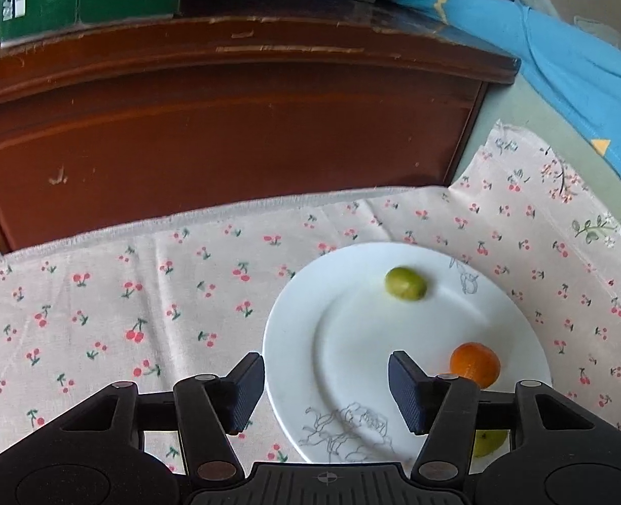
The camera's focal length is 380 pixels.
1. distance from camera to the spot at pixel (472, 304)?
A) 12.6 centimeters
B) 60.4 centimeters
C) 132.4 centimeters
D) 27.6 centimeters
D
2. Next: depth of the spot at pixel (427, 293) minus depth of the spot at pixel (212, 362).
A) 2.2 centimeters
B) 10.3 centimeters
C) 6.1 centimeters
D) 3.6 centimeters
C
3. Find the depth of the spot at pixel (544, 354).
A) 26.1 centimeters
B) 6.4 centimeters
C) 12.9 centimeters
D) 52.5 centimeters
A
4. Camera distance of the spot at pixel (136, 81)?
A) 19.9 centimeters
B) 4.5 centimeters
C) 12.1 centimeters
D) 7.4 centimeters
A
